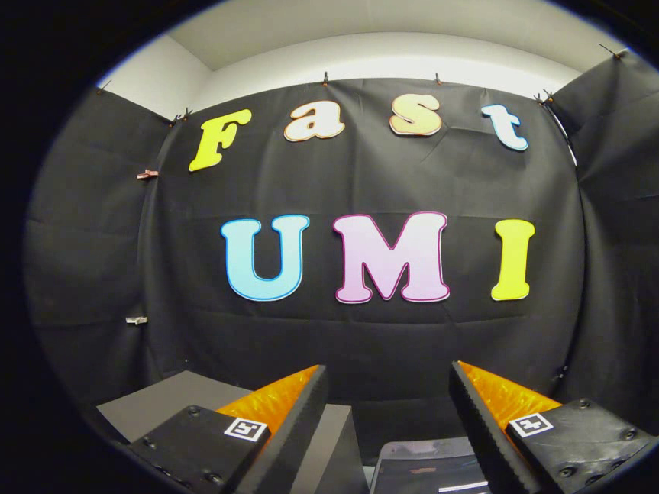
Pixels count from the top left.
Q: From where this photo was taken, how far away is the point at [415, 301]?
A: Around 0.706 metres.
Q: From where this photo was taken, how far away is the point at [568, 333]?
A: Around 0.558 metres.
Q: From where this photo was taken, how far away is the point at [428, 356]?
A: Around 0.681 metres.
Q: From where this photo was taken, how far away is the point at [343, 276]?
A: Around 0.755 metres.
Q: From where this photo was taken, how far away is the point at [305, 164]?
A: Around 0.801 metres.
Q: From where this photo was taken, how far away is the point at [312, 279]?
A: Around 0.773 metres.
